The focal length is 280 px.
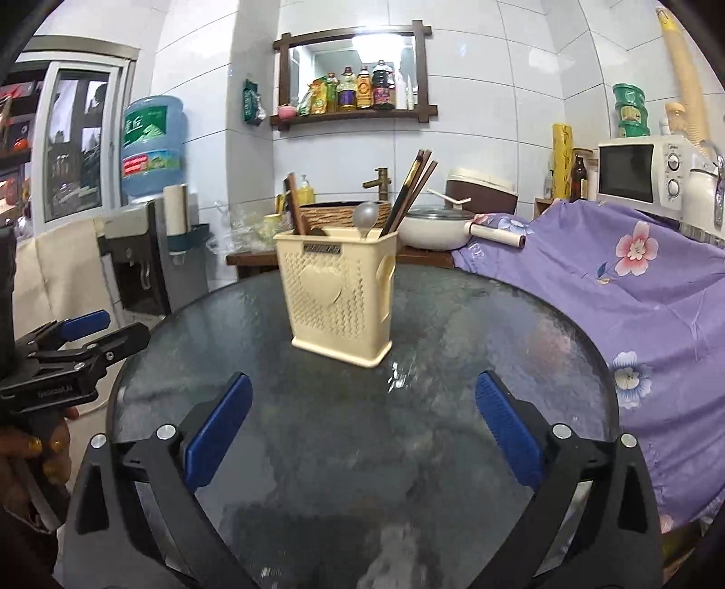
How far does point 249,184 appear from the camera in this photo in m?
1.062

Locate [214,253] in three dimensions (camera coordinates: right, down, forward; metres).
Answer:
(-0.559, -0.149, 0.942)

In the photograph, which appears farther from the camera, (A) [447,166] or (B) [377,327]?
(A) [447,166]

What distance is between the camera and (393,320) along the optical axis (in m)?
0.457

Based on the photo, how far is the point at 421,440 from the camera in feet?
0.743

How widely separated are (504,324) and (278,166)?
1253mm

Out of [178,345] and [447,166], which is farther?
[447,166]

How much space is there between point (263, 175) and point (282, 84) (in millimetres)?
498

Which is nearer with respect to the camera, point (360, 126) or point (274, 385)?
point (274, 385)

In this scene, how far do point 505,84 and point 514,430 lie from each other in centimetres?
149.4

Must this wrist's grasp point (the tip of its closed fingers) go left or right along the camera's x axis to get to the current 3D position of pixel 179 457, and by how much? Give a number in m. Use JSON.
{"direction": "left", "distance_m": 0.055}

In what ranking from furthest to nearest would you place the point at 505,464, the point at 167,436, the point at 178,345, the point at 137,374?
1. the point at 178,345
2. the point at 137,374
3. the point at 505,464
4. the point at 167,436

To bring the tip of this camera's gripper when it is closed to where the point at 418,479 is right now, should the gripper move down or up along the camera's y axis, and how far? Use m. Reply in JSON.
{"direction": "down", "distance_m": 0.115}

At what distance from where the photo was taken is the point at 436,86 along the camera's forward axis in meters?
1.000

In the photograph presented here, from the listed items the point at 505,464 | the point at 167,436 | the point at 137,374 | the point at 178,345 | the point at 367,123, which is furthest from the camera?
the point at 367,123

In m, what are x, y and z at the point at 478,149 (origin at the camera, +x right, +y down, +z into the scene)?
(0.535, -0.659, 1.087)

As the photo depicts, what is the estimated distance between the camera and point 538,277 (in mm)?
656

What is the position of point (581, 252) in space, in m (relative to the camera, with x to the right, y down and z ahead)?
(0.681, -0.124, 0.665)

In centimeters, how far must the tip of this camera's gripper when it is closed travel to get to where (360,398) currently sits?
17.5

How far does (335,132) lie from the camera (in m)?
1.155

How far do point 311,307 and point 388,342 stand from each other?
114 millimetres

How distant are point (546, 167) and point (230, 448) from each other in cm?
152.5

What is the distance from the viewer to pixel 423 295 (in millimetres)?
555

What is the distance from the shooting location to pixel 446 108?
3.407 ft

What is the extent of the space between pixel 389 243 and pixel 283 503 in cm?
27.4

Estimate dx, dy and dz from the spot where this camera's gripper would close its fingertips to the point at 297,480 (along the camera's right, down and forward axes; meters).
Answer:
(-0.055, 0.118, 0.058)

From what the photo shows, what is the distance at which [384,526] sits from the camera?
147mm
